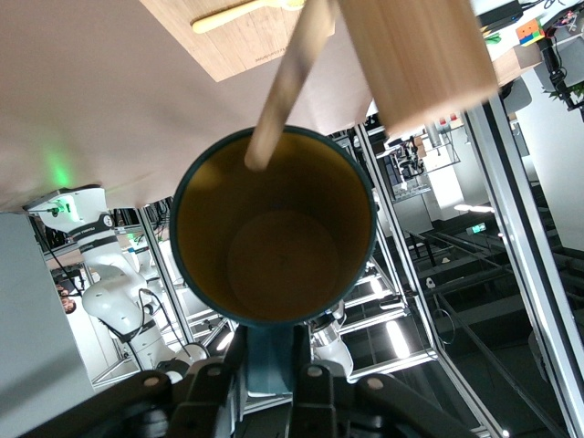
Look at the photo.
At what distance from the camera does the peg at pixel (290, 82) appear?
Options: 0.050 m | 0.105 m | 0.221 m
0.105 m
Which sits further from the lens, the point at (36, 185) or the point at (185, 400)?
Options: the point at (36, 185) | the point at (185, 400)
the point at (36, 185)
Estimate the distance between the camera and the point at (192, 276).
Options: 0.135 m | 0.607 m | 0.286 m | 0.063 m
0.135 m
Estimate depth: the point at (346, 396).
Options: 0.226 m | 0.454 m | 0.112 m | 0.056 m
0.112 m
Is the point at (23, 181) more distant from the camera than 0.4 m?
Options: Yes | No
Yes
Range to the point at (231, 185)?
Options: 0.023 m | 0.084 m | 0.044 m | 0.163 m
0.163 m
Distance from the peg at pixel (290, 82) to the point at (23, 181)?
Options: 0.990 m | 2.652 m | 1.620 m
0.990 m
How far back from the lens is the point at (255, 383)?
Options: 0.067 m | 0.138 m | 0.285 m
0.138 m
